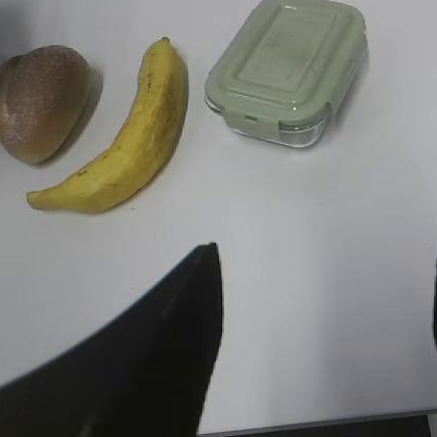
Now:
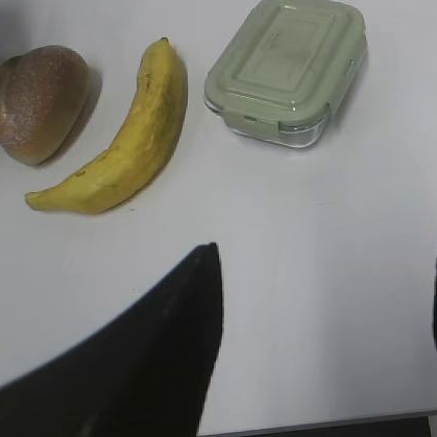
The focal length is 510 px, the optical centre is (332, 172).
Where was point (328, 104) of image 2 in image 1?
[328, 104]
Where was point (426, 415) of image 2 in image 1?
[425, 414]
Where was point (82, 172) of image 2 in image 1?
[84, 171]
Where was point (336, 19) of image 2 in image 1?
[336, 19]
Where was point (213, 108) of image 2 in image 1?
[214, 108]
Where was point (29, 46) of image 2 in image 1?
[30, 46]
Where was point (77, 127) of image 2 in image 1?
[78, 127]
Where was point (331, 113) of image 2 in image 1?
[331, 112]
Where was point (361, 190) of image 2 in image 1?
[361, 190]
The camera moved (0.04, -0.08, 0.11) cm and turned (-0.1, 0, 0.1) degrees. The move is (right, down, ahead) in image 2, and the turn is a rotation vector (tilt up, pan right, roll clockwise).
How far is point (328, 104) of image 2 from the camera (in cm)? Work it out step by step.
Same point in image 1: (328, 104)
Lens distortion: small
With the camera's turn undone = (328, 104) rotated by (0.1, 0, -0.1) degrees = (328, 103)
Parallax in y = 103 − 104 = -1 px, too small to triangulate
Depth by eye ≈ 38.6 cm
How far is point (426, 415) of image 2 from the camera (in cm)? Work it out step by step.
Same point in image 1: (425, 414)
Lens distortion: small
With the camera's turn undone = (425, 414) rotated by (0.1, 0, -0.1) degrees = (425, 413)
Parallax in y = 413 − 415 = -2 px, too small to triangulate
Depth by eye ≈ 30.8 cm
